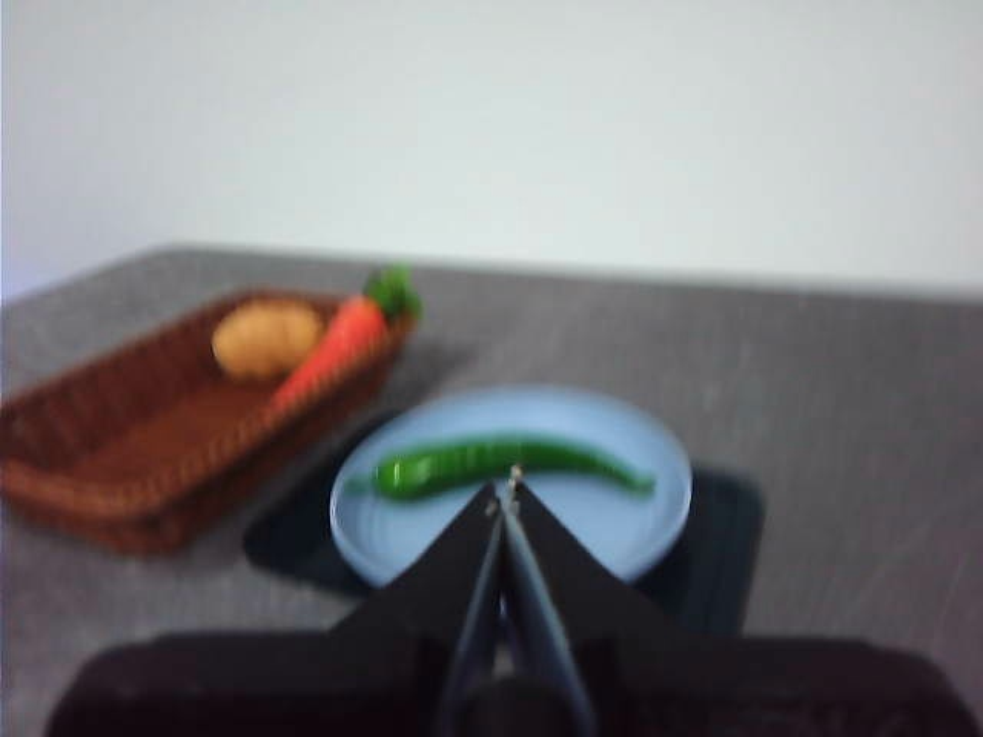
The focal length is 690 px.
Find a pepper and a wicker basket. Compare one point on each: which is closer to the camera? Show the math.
Pepper: pixel (418, 472), depth ≈ 40.4 cm
Wicker basket: pixel (131, 449), depth ≈ 48.8 cm
Compare the depths: 40.4 < 48.8
Closer: pepper
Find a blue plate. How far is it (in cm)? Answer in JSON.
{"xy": [630, 530], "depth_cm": 38.0}
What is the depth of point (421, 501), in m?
0.415
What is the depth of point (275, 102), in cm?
85.2
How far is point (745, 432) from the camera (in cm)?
47.6
